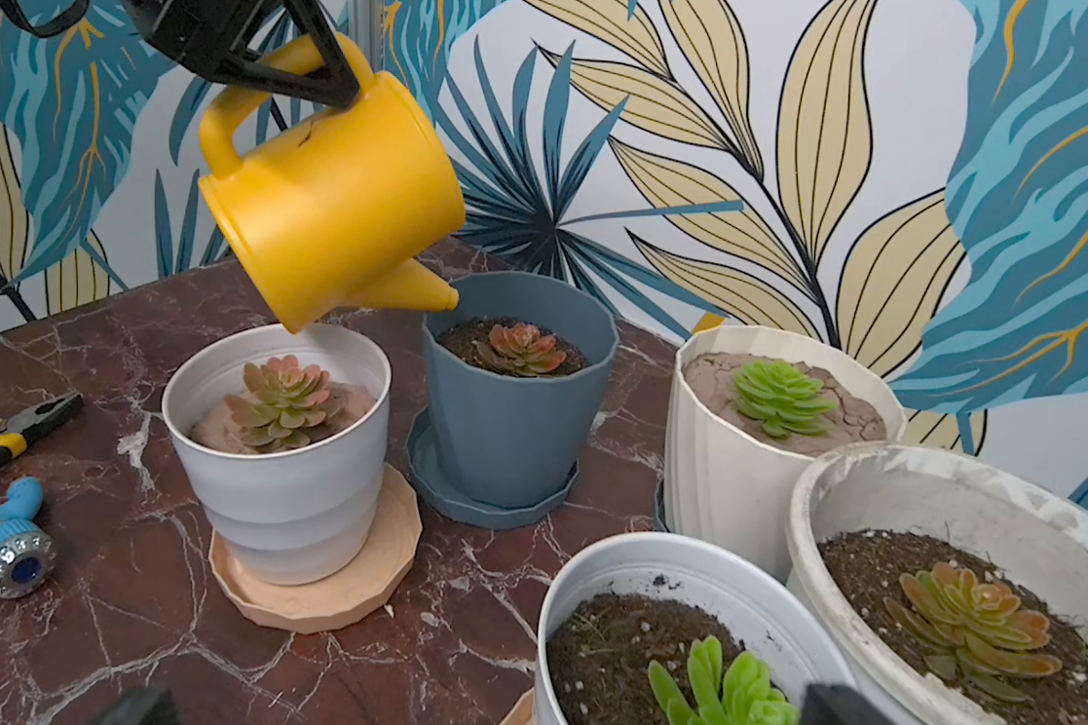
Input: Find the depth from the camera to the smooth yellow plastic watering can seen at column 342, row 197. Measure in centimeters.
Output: 30.9 cm from the camera.
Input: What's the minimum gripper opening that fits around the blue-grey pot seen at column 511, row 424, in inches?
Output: It measures about 4.6 in.
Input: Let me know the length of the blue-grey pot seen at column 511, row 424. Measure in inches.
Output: Looks like 6.5 in.
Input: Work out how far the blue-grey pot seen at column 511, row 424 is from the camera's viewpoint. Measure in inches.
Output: It's about 16.4 in away.
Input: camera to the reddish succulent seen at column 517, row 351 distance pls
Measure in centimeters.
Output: Roughly 45.6 cm.
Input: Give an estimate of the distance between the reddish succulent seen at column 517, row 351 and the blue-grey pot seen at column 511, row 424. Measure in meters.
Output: approx 0.058 m
